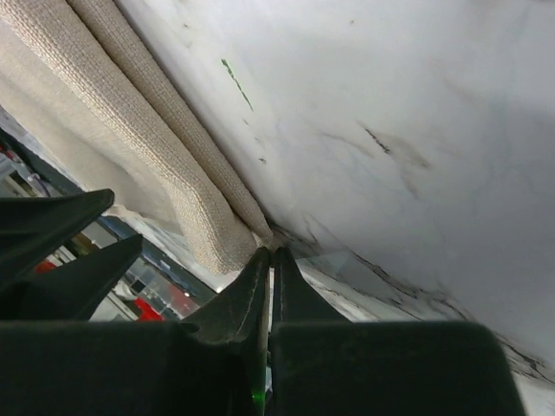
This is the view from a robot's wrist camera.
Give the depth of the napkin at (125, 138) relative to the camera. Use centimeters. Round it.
11 cm or so.
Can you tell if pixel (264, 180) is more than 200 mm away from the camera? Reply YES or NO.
NO
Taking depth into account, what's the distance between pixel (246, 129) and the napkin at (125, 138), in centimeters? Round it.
Somewhere around 4 cm.
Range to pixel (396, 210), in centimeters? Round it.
It's about 8 cm away.
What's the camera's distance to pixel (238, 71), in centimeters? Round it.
That's 9 cm.
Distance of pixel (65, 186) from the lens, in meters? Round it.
Around 0.51 m.
